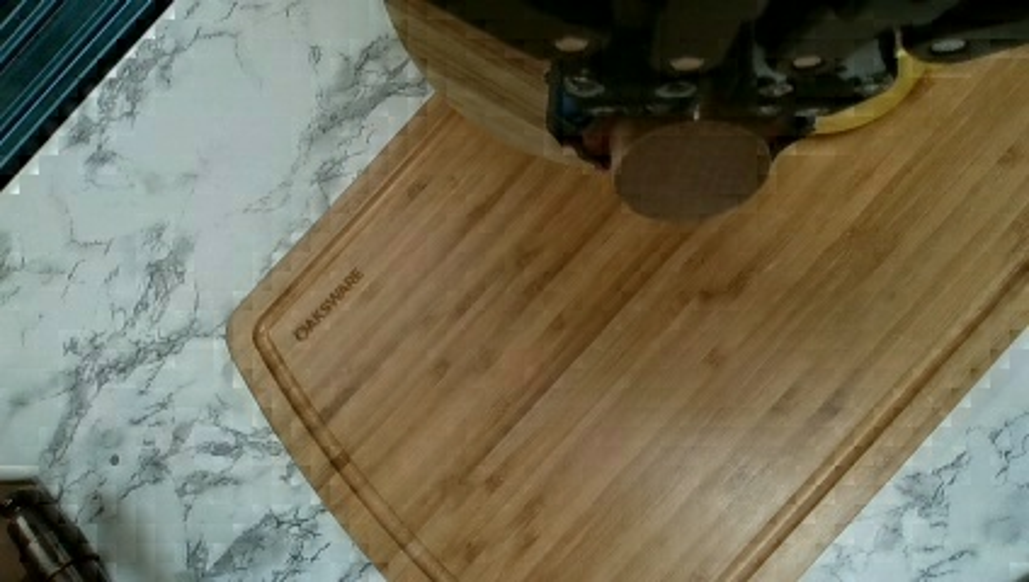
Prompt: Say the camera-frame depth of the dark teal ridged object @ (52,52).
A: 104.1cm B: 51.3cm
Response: B

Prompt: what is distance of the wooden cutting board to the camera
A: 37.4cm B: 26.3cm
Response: A

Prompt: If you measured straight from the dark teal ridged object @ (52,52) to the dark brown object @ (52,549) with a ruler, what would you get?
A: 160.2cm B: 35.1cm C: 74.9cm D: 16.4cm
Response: B

